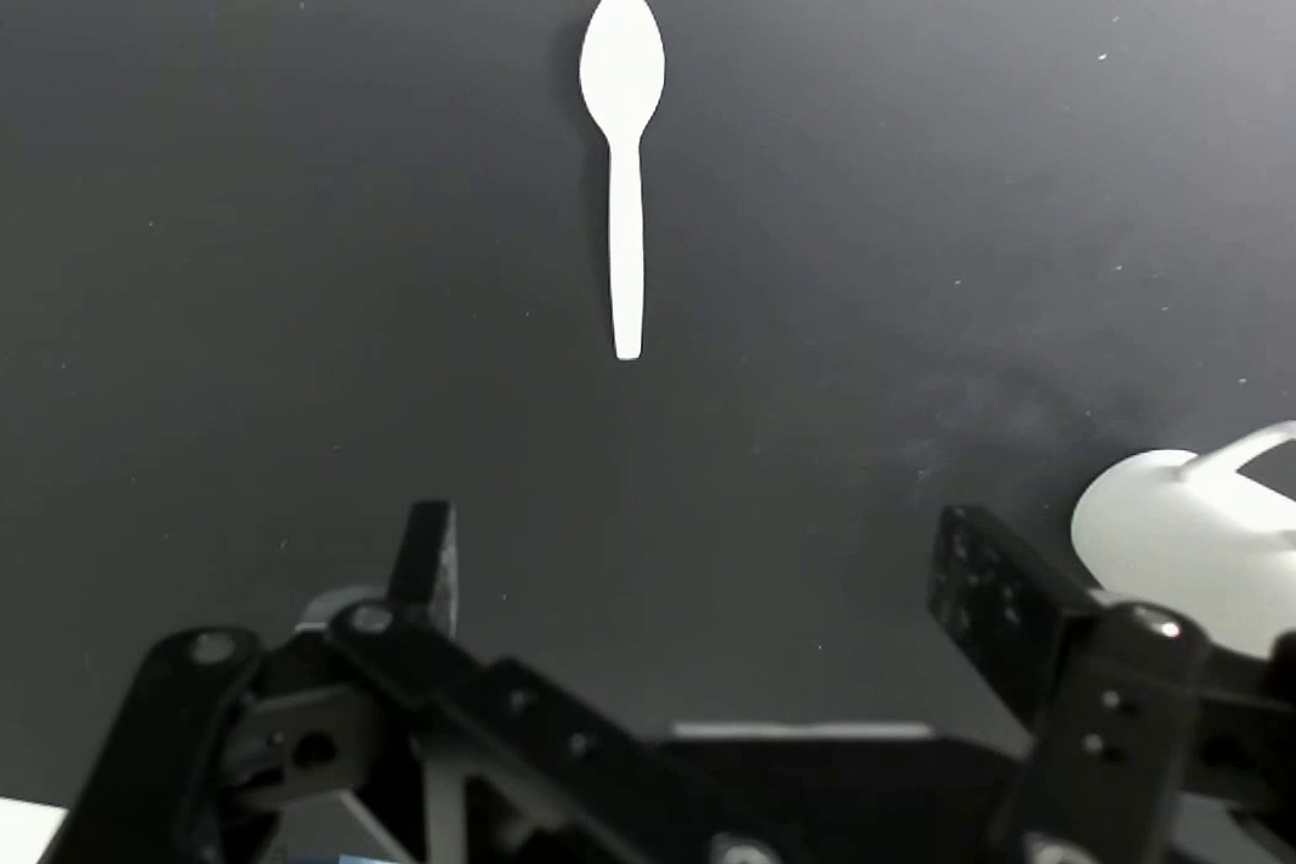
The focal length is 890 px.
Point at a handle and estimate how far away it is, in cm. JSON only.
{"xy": [627, 261], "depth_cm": 37.9}
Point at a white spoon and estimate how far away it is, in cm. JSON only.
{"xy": [621, 46], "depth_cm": 34.1}
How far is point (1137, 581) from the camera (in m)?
0.371
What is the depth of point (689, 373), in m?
0.400
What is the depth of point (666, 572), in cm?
44.2
